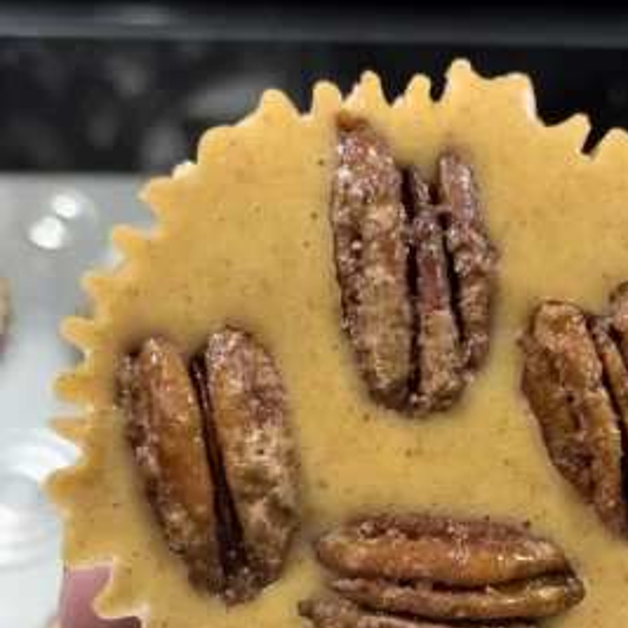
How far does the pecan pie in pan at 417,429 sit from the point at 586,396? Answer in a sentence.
distance from the point at 586,396 to the pecan pie in pan at 417,429 is roughly 2 cm
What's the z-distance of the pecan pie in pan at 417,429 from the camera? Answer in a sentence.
Measured from the camera, the pecan pie in pan at 417,429 is 22 cm away.
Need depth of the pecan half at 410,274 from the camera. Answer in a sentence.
The photo places the pecan half at 410,274 at a depth of 22 cm.
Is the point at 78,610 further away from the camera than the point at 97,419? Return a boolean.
True
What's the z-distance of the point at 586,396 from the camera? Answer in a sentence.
Along the camera's viewing axis, the point at 586,396 is 22 cm out.
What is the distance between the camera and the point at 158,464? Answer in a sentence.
The estimated depth of the point at 158,464 from the camera is 22 cm.
